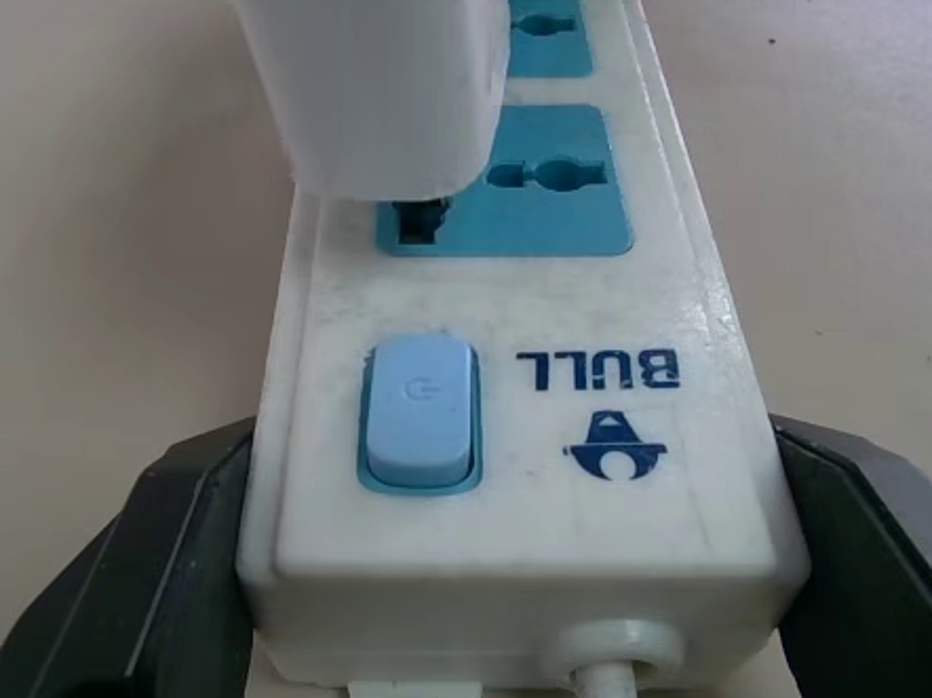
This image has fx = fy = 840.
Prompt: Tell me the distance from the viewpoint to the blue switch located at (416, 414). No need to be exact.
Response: 9 cm

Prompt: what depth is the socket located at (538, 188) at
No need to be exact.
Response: 11 cm

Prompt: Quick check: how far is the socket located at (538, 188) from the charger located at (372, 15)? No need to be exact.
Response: 4 cm

